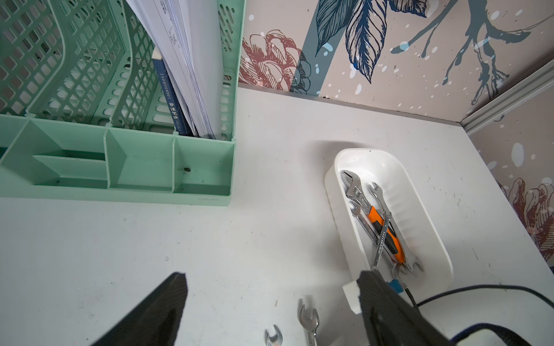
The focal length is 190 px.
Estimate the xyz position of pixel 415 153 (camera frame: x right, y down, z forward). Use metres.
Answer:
(0.388, -0.040, 0.530)

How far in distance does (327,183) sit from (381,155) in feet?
0.42

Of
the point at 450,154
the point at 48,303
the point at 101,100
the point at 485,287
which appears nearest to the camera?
the point at 48,303

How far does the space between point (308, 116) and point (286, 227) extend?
0.27 m

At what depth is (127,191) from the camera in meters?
0.27

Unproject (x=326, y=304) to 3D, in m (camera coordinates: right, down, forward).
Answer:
(0.083, 0.198, 0.304)

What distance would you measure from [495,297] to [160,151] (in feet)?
2.21

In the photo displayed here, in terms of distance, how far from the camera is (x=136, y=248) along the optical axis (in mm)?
276

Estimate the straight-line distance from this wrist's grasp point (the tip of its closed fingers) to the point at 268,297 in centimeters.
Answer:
23.2

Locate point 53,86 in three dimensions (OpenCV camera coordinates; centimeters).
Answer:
(-30.3, -10.7, 26.7)

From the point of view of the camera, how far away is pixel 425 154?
1.766ft

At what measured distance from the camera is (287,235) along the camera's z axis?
1.109ft

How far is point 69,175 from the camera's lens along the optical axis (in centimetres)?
28.1

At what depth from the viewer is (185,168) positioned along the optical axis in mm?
341

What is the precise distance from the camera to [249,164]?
38.4 centimetres

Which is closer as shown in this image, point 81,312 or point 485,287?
point 81,312

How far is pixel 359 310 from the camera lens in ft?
0.71

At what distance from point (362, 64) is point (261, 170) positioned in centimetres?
39.2

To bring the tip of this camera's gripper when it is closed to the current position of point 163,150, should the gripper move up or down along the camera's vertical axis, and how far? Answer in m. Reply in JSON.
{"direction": "up", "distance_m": 0.076}

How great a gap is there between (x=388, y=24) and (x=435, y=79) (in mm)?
255

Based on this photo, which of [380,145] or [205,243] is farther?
[380,145]

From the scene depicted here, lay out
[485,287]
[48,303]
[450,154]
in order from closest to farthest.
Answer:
1. [48,303]
2. [485,287]
3. [450,154]

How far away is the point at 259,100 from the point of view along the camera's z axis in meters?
0.47

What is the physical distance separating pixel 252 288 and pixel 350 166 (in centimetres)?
29.4

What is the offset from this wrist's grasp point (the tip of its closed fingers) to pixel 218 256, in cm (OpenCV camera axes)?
(-8.4, 7.5, 20.2)

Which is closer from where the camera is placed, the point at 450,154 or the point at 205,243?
the point at 205,243

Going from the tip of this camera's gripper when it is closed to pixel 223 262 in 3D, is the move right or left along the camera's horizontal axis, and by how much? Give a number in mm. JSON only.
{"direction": "left", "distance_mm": 76}
